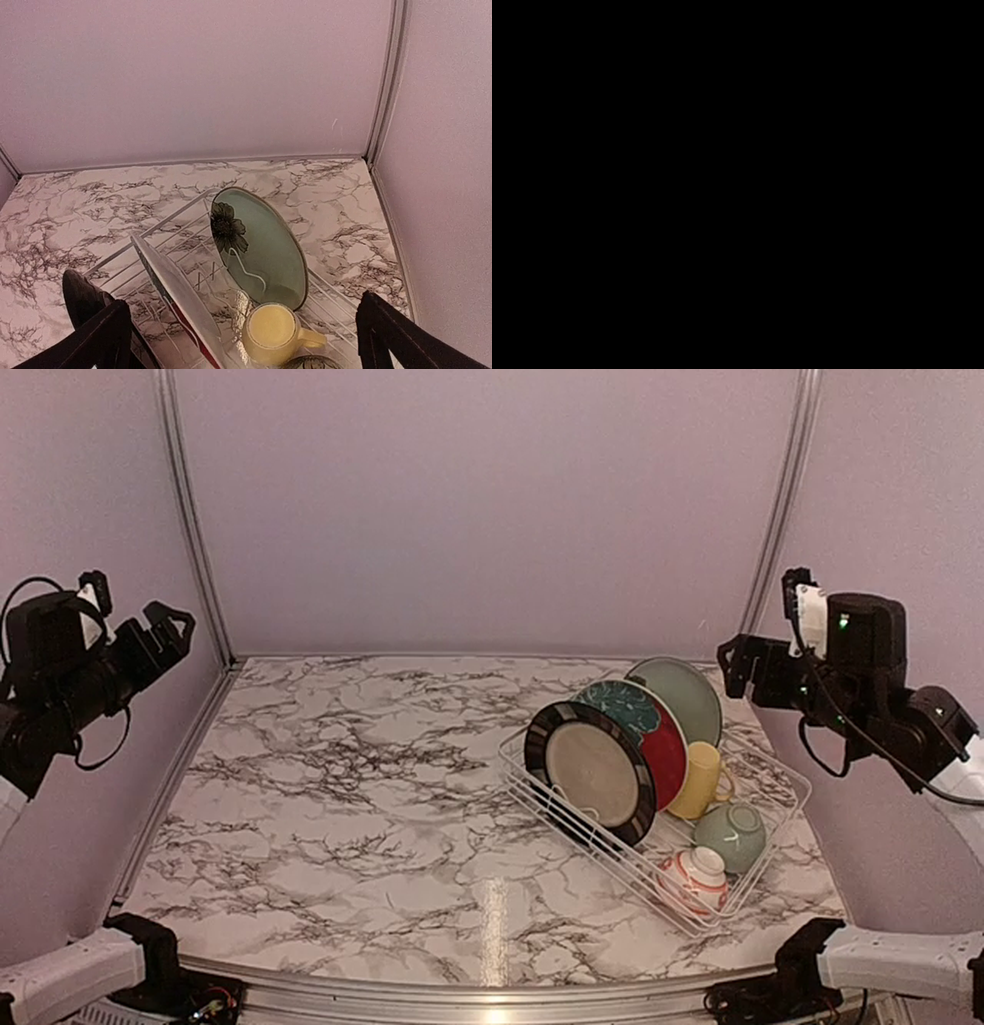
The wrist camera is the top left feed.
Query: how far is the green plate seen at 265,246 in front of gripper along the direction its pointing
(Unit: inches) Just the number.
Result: 8.3
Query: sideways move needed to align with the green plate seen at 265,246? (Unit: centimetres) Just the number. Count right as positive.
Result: +3.4
